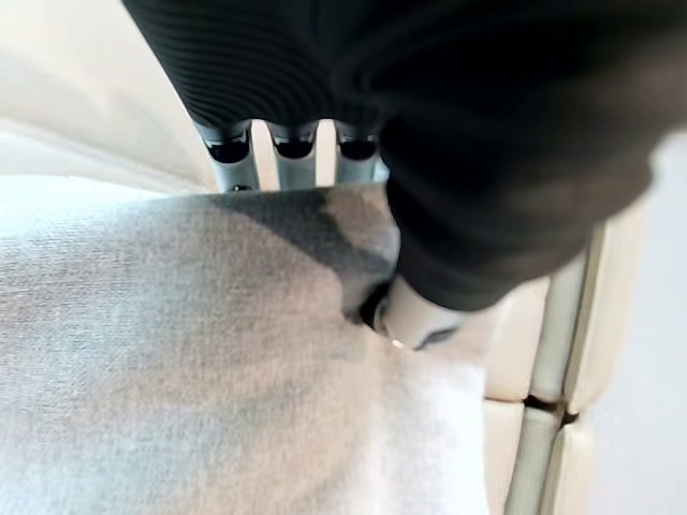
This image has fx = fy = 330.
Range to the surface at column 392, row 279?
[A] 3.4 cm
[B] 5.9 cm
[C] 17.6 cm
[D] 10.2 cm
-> [D]
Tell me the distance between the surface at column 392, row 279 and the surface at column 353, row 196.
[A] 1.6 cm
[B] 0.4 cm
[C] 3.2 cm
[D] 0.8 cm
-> [C]
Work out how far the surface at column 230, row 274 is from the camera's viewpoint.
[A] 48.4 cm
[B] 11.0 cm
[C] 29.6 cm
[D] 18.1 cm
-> [B]
